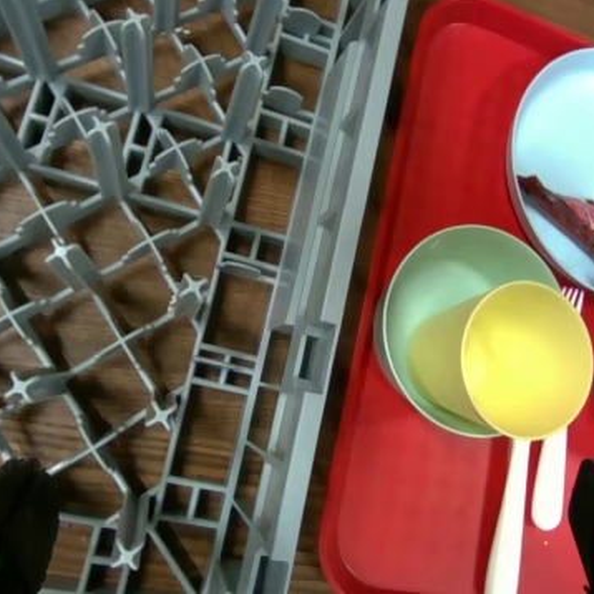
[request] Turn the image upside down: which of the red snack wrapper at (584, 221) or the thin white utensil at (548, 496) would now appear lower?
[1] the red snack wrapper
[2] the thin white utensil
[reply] 1
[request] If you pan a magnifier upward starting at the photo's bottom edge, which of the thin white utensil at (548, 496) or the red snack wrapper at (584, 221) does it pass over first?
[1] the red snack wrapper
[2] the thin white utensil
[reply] 2
